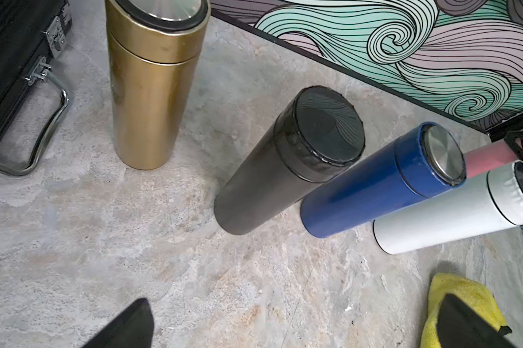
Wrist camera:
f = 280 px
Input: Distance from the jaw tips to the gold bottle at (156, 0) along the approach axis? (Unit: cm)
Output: 13.6 centimeters
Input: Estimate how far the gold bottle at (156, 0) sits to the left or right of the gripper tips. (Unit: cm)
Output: 8.8 centimeters left
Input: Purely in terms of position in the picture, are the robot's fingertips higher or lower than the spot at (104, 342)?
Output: higher
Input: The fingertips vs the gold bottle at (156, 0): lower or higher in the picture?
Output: lower
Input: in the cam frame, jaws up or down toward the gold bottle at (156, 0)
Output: up
